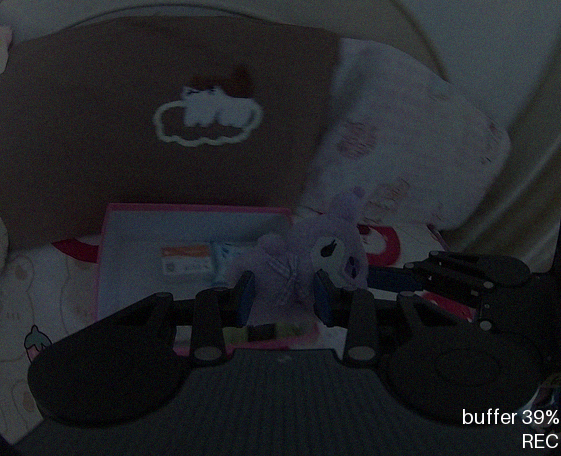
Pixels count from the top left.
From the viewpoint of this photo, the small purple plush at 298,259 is 15.8 centimetres away.
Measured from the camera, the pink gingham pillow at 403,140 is 46.2 centimetres away.
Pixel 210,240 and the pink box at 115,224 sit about 17.0 centimetres from each other.
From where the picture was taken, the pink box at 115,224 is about 35.4 centimetres away.
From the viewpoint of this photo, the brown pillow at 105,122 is 29.6 centimetres away.
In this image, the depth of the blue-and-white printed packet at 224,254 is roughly 43.1 centimetres.
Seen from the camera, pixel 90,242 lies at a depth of 37.7 centimetres.
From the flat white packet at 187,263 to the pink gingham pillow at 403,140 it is 45.4 centimetres.
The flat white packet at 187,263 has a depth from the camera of 39.1 centimetres.
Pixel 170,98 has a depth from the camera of 31.5 centimetres.
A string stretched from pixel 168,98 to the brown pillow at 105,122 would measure 10.2 centimetres.
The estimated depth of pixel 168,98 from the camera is 31.4 centimetres.
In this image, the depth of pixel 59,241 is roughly 34.7 centimetres.
